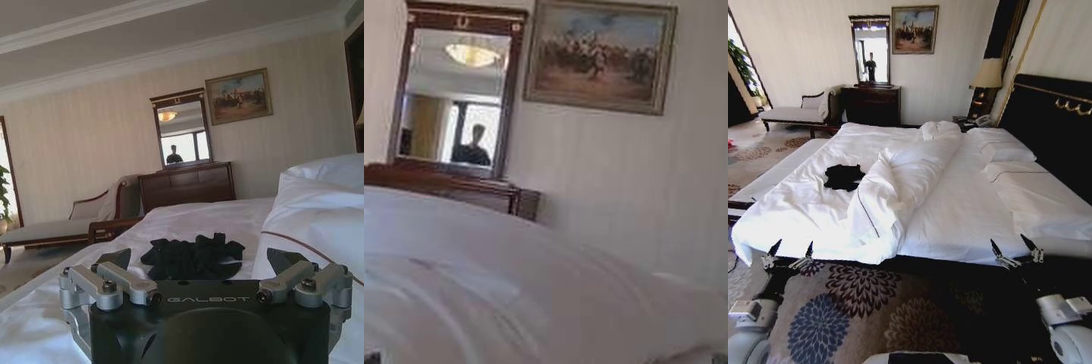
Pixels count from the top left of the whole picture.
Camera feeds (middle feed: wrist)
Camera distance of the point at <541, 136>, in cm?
403.1cm

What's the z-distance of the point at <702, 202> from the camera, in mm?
3848mm

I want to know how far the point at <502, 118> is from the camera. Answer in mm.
4036mm

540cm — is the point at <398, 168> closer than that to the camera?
yes

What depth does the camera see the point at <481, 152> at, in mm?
4057mm

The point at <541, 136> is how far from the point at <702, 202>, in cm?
96.9cm

